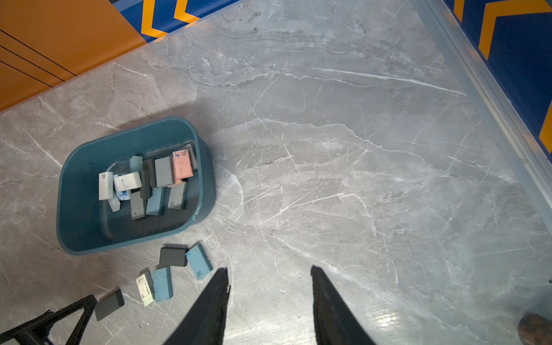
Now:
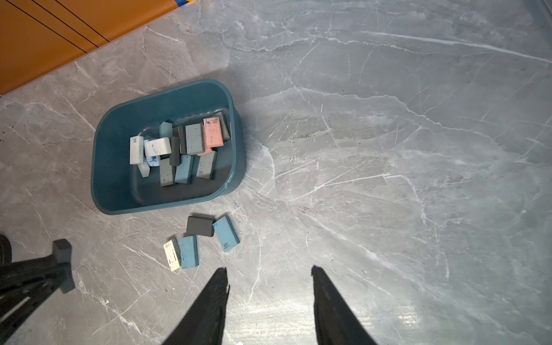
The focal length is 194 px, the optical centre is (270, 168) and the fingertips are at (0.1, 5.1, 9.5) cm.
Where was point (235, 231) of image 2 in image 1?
[208, 258]
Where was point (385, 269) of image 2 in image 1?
[345, 281]
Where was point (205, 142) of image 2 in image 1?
[175, 174]
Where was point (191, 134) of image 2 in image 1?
[161, 168]
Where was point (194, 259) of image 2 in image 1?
[168, 291]
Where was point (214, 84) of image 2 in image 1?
[179, 121]
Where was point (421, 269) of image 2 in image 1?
[375, 277]
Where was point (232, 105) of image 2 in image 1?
[198, 139]
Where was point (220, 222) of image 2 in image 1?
[193, 251]
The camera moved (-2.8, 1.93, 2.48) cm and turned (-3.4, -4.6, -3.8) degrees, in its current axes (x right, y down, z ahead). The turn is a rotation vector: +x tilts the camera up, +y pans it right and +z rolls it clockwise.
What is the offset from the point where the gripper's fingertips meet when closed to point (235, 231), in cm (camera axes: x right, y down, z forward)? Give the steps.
In image 1: (208, 258)
Lens distortion: small
With the camera's turn undone = (208, 258) rotated by (3.4, 4.6, 3.8) degrees = (221, 239)
Disparity in x = 221 - 235 = -14 px
Pixels from centre = 221 - 270 = -49 px
Depth = (focal length * move right - pixels from centre * move ahead) / disparity = (194 * (-2.8) - (-49) * 2.48) / (-14) = (-543.2 - (-121.52)) / (-14) = -421.68 / (-14) = 30.1 cm
Right of the camera ≈ -5.3 cm
Down from the camera ≈ 9.1 cm
From the fingertips = (right, down, depth) - fingertips = (-5.3, 9.1, 30.1) - (0.1, 5.1, 9.5) = (-5.4, 4.0, 20.6) cm
Between the fingers? no
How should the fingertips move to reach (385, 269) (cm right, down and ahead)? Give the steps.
In image 1: (345, 281)
Lens distortion: small
With the camera's turn undone = (345, 281) rotated by (3.4, 4.6, 3.8) degrees = (353, 275)
Disparity in x = 353 - 385 = -32 px
Pixels from centre = 353 - 270 = 83 px
Depth = (focal length * move right - pixels from centre * move ahead) / disparity = (194 * (-2.8) - 83 * 2.48) / (-32) = (-543.2 - 205.84) / (-32) = -749.04 / (-32) = 23.4 cm
Right of the camera ≈ 13.9 cm
Down from the camera ≈ 11.4 cm
From the fingertips = (right, down, depth) - fingertips = (13.9, 11.4, 23.4) - (0.1, 5.1, 9.5) = (13.8, 6.3, 13.9) cm
Between the fingers? no
